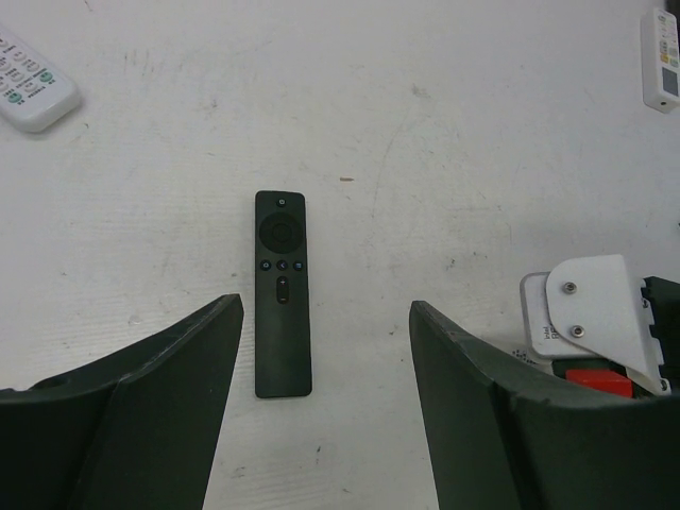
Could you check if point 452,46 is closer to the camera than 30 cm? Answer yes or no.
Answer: No
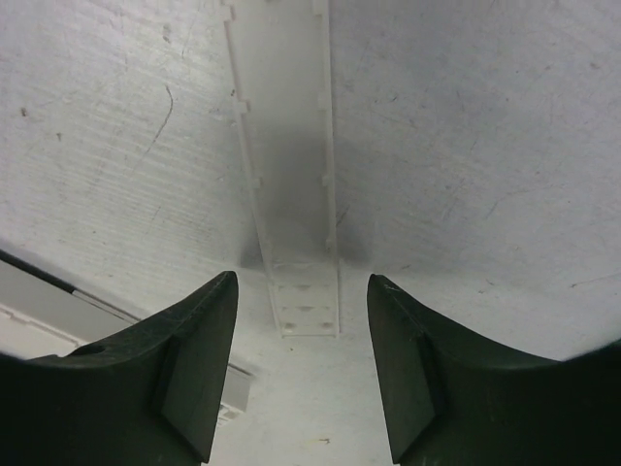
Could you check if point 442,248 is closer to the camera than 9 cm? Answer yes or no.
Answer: No
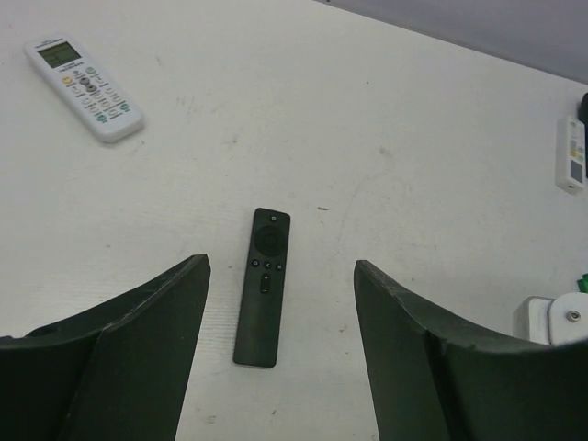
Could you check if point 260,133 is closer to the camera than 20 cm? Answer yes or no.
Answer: No
